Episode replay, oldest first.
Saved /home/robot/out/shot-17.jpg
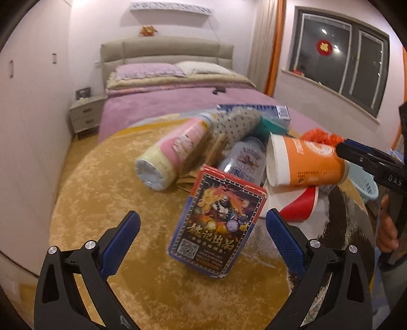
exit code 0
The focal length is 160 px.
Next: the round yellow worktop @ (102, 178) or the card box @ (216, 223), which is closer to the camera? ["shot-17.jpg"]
the card box

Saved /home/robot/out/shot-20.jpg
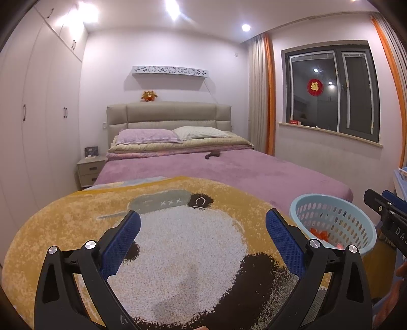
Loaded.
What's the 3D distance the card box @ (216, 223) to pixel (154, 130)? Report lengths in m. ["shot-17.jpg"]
0.241 m

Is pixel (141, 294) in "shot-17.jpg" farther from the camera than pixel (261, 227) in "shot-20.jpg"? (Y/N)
N

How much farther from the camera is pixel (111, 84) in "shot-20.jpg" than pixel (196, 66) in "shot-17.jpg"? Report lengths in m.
0.231 m

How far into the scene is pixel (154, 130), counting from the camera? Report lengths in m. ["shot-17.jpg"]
0.299 m

